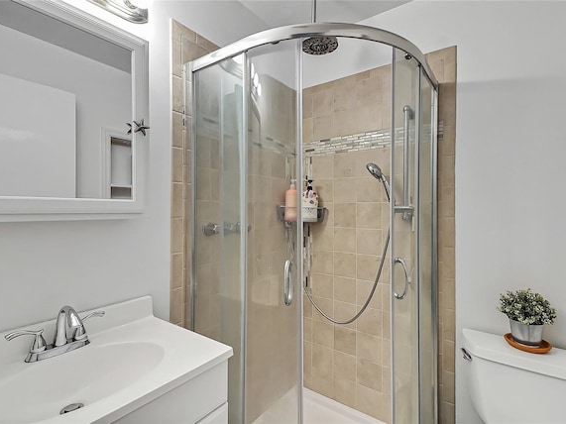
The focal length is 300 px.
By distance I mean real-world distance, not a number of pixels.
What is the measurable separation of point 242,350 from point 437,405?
112 centimetres

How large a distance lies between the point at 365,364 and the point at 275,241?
122 cm

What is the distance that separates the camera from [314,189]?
2107 millimetres

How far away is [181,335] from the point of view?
1.09 meters

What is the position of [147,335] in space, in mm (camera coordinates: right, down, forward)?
(-482, 440, 1108)

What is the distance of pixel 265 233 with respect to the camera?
4.10ft

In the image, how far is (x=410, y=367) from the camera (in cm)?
135

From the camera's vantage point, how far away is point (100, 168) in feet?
3.49

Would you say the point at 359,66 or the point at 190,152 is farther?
the point at 359,66

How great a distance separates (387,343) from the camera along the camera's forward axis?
1.84 meters

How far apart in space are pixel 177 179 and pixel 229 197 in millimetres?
292

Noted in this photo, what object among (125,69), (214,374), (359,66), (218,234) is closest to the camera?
(214,374)

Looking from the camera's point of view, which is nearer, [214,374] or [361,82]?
[214,374]

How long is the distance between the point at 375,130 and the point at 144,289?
1.53 m

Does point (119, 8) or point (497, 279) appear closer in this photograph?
point (119, 8)

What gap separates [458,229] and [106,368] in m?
1.60

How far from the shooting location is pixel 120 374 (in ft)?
3.26

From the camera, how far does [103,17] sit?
1.14m

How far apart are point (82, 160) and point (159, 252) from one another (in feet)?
1.61

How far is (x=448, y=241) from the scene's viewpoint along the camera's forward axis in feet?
5.08

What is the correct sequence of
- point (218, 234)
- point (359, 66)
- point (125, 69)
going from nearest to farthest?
point (125, 69), point (218, 234), point (359, 66)

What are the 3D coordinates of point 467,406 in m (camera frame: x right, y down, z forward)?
(0.93, 0.98, 1.49)

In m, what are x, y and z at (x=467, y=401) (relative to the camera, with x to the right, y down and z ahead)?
(0.93, 0.96, 1.49)
